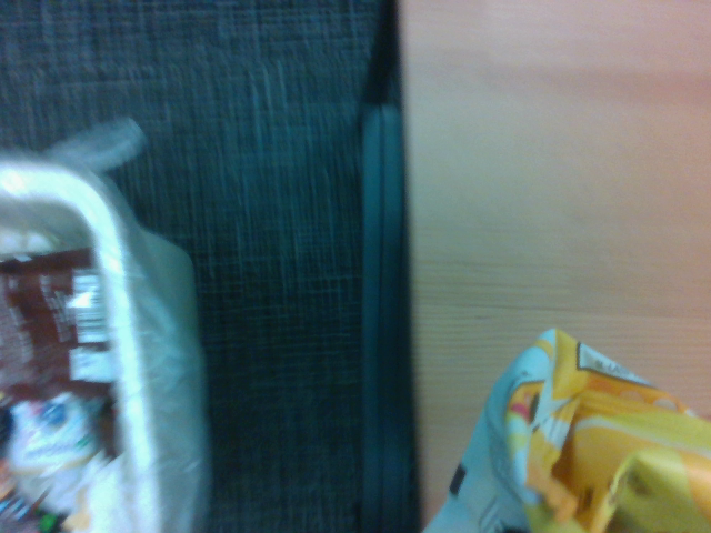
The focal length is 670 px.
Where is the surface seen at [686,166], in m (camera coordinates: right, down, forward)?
(0.132, -0.038, 0.273)

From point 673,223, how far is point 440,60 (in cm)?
11.5

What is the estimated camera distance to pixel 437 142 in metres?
0.268

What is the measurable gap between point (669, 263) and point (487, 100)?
9.9 centimetres

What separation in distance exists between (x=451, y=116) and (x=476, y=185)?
0.029 meters

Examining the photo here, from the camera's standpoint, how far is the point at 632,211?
273 mm

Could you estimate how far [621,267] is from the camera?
10.80 inches

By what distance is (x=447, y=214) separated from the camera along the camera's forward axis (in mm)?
269

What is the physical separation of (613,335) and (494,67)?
11.9cm

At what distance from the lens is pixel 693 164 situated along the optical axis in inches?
10.76

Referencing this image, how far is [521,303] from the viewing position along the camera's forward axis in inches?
10.75

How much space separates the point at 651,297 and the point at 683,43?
0.102 metres

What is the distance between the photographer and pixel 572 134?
270mm

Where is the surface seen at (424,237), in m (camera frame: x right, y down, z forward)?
(0.027, -0.009, 0.268)

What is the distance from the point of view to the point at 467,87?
10.54 inches

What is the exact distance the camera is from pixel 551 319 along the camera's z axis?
274mm

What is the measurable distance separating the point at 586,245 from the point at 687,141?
0.058m

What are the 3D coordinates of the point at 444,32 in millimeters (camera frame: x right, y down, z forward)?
(35, -90, 267)
